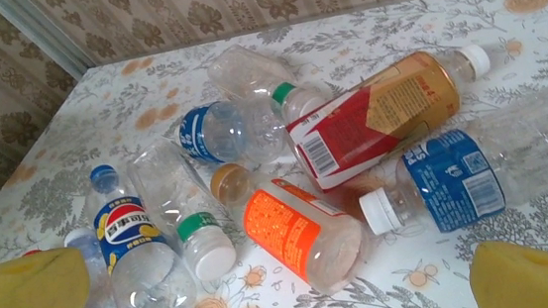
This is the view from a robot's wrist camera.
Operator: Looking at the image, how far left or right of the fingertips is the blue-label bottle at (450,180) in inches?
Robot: 4.5 in to the right
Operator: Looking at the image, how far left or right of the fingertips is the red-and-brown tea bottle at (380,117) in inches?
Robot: 3.4 in to the right
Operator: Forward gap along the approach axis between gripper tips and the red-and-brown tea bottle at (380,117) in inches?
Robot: 8.2 in
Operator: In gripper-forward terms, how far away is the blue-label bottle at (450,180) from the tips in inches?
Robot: 5.4 in
